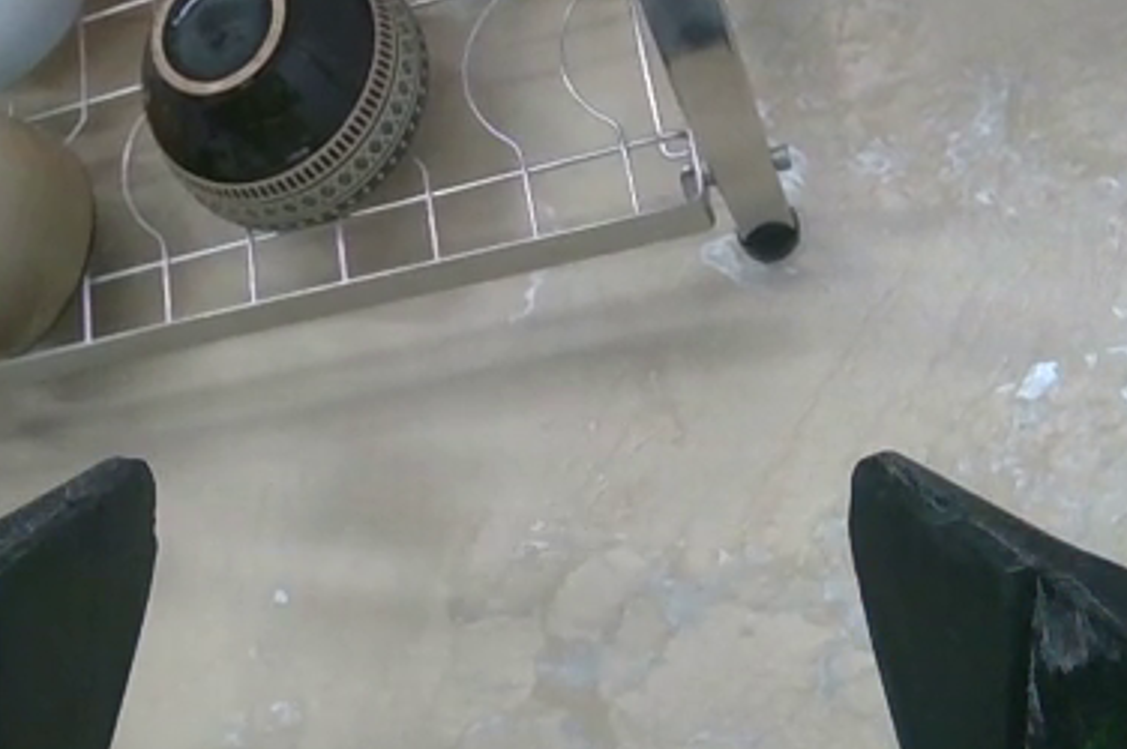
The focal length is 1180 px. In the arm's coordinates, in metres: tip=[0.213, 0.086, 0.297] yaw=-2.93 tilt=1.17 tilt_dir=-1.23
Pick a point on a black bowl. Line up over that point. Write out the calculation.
Black bowl: at (286, 67)
Spot straight below the gripper: (763, 595)
Error right in the image: about -0.139 m
Error up in the image: about 0.177 m
Image right, in the arm's axes = (cos(yaw), sin(yaw)) = (cos(-2.93), sin(-2.93)) = (-0.978, -0.210)
Image up, in the arm's axes = (-sin(yaw), cos(yaw)) = (0.210, -0.978)
Move = error right * image right + error up * image up = -0.139 * (-0.978, -0.210) + 0.177 * (0.210, -0.978) = (0.173, -0.144) m
Target = tip + move = (0.213, 0.086) + (0.173, -0.144) = (0.386, -0.058) m
Distance to move = sqrt(0.173^2 + (-0.144)^2) = 0.225 m
Already lined up (within 0.02 m)? 0.225 >= 0.02, so no
